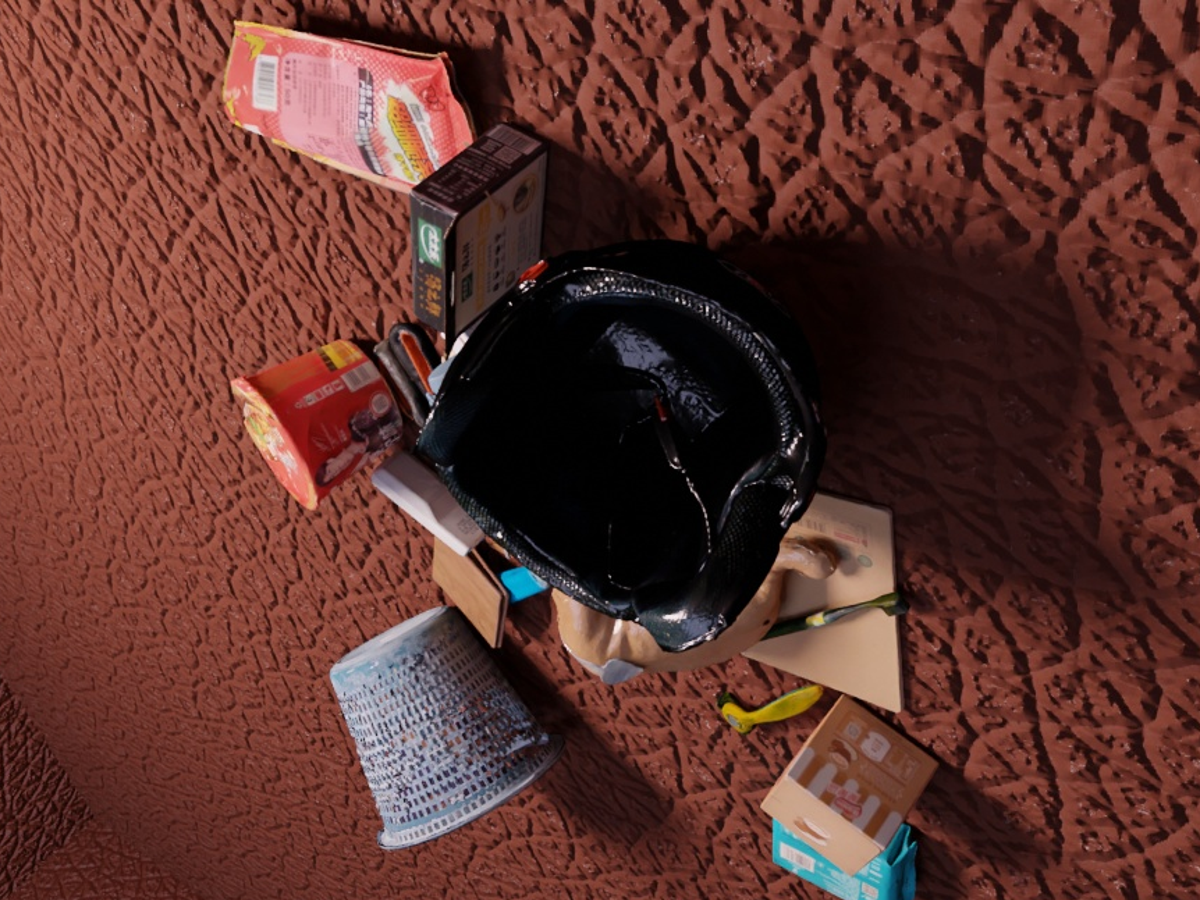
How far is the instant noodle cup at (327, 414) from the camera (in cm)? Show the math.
Edges: (236, 378), (316, 507)
True span parallel to the image plane: about 13.9 cm
Apparent span = sqrt((316 - 236)^2 + (507 - 378)^2) = 152 px
Focal length: about 1280 px
Depth = focal length * true span / apparent span = 1280 * 13.9 / 152 = 117.1 cm
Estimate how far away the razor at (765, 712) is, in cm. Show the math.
Edges: (716, 703), (823, 693)
True span parallel to the image plane: about 9.1 cm
Apparent span = sqrt((823 - 716)^2 + (703 - 693)^2) = 107 px
Depth = focal length * true span / apparent span = 1280 * 9.1 / 107 = 108.9 cm
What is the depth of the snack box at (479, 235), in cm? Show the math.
Edges: (412, 285), (547, 157)
True span parallel to the image plane: about 13.0 cm
Apparent span = sqrt((547 - 412)^2 + (285 - 157)^2) = 186 px
Depth = focal length * true span / apparent span = 1280 * 13.0 / 186 = 89.5 cm
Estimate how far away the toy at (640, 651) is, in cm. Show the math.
Edges: (558, 626), (839, 562)
True span parallel to the image plane: about 22.5 cm
Apparent span = sqrt((839 - 558)^2 + (626 - 562)^2) = 288 px
Depth = focal length * true span / apparent span = 1280 * 22.5 / 288 = 100.0 cm
